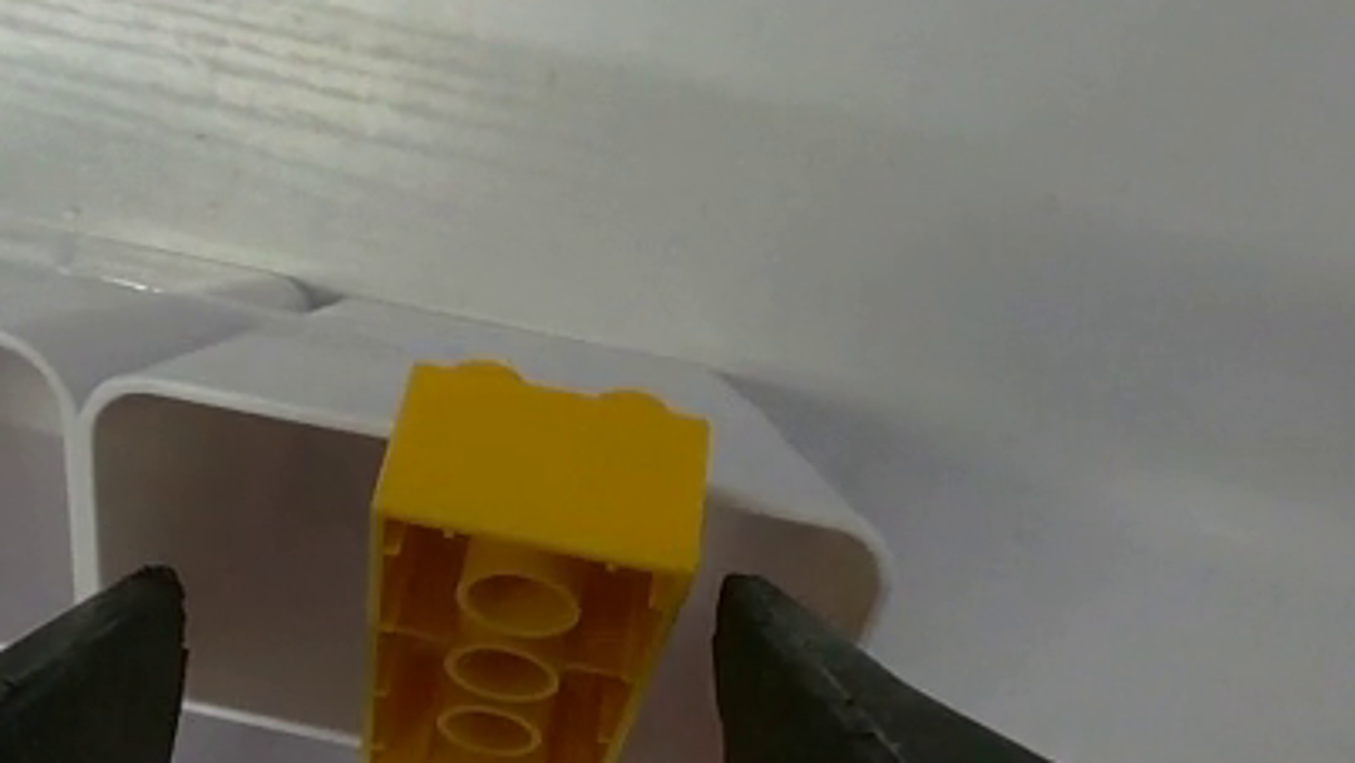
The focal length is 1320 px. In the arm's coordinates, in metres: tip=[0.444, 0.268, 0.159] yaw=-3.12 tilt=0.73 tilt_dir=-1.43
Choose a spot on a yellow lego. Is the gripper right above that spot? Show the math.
Yellow lego: at (536, 512)
Spot straight below the gripper: (443, 604)
Offset right in the image ≈ 0.012 m
Offset up in the image ≈ 0.014 m
Image right, in the arm's axes = (cos(yaw), sin(yaw)) = (cos(-3.12), sin(-3.12)) = (-1.000, -0.022)
Image up, in the arm's axes = (-sin(yaw), cos(yaw)) = (0.022, -1.000)
Move = offset right × image right + offset up × image up = 0.012 × (-1.000, -0.022) + 0.014 × (0.022, -1.000) = (-0.012, -0.014) m
Goal = tip + move = (0.444, 0.268) + (-0.012, -0.014) = (0.432, 0.254) m
Distance to move = √((-0.012)² + (-0.014)²) = 0.018 m
Lined up (within 0.02 m)? 0.018 < 0.02, so yes
